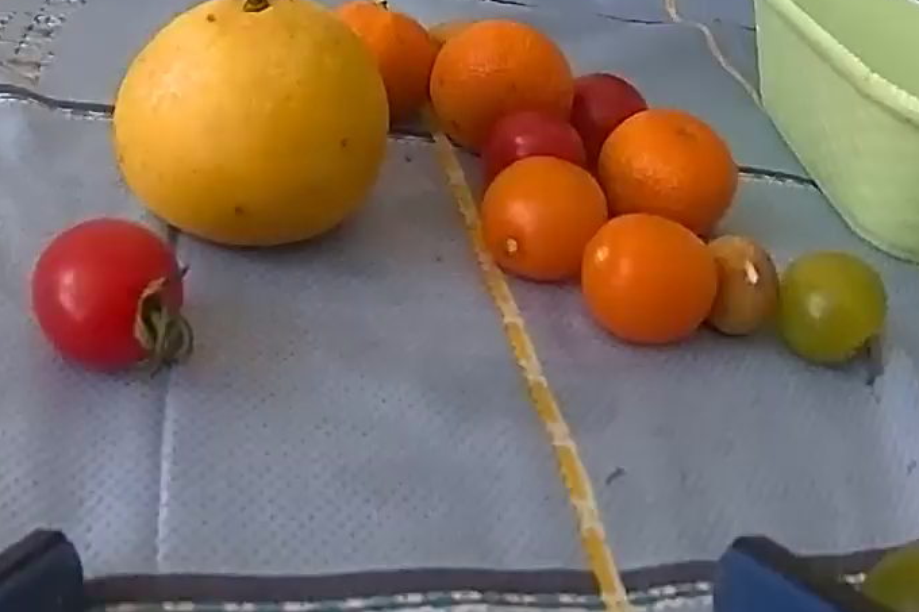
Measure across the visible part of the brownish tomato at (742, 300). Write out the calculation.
Actual size ≈ 2.4 cm
Opposite edges: (742, 236), (743, 335)
Apparent size = √((743 − 742)² + (335 − 236)²) = 99 px
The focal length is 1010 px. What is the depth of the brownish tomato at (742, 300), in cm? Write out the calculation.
Depth = focal length × actual size / apparent size = 1010 × 2.4 / 99 = 24.5 cm
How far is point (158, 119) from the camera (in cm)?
20.7
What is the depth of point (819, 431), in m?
0.21
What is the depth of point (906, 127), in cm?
26.1
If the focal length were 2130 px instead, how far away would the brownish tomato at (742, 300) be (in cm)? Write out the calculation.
Depth = focal length × actual size / apparent size = 2130 × 2.4 / 99 = 51.6 cm
